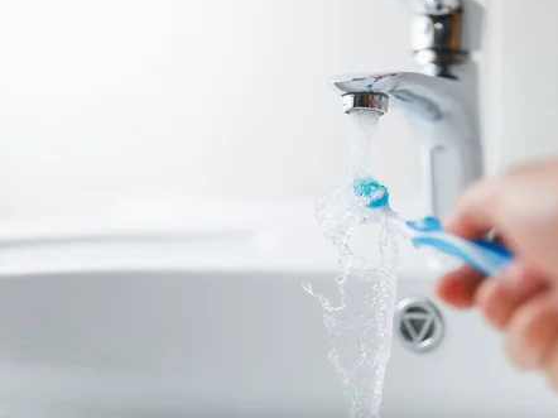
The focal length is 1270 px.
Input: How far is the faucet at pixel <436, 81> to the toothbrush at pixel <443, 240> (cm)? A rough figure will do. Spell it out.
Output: Fifteen centimetres
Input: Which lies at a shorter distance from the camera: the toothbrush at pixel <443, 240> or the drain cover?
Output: The toothbrush
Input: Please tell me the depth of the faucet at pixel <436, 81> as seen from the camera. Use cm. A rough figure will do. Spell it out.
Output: Sixty-nine centimetres
